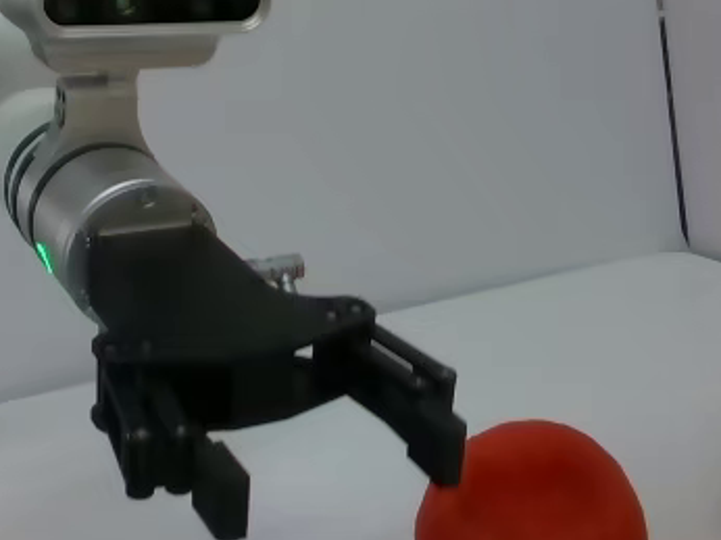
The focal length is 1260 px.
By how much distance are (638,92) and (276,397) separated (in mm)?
660

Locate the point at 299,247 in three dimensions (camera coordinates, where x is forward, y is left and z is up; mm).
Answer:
(920, 45, 17)

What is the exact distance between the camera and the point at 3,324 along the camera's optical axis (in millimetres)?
865

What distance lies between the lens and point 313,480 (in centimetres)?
64.7

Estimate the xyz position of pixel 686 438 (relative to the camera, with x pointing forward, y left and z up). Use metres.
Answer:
(0.637, -0.160, -0.083)

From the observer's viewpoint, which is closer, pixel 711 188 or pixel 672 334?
pixel 672 334

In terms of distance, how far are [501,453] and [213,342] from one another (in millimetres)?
139

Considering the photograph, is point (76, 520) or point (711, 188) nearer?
point (76, 520)

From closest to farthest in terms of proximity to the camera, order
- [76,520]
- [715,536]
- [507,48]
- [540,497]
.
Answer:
[540,497]
[715,536]
[76,520]
[507,48]

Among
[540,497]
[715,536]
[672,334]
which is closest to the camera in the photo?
[540,497]

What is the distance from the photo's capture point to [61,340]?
879 millimetres

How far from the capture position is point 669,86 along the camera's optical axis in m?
0.972

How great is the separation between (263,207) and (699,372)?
332mm

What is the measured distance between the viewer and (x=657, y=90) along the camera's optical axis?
970 millimetres

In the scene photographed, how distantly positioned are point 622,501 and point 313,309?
0.145 m

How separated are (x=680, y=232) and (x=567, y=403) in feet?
1.129

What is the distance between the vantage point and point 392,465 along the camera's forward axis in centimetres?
65.1

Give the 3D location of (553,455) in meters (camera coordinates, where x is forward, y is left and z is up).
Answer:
(0.459, -0.069, -0.066)

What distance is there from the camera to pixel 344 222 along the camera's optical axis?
0.925 metres

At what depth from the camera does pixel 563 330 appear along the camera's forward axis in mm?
838

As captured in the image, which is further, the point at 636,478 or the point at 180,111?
the point at 180,111

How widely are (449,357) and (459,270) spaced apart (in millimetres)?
160

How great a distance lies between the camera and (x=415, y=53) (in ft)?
2.993
